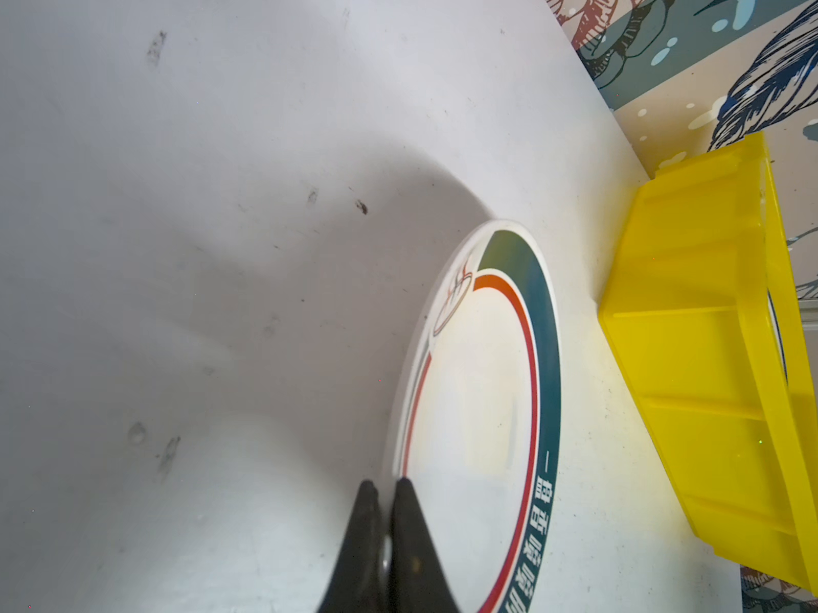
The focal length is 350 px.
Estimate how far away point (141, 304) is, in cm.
9.8
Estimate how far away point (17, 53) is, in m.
0.088
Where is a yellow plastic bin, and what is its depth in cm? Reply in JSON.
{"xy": [700, 315], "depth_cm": 23.4}
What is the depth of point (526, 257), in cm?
18.9
